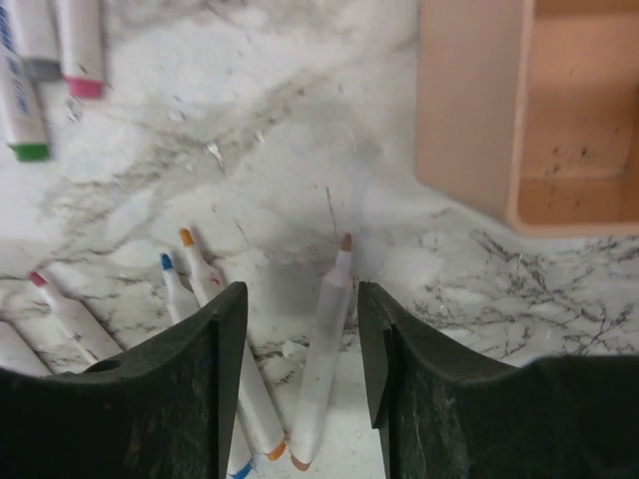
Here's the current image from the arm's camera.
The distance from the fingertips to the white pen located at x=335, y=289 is 2 cm.
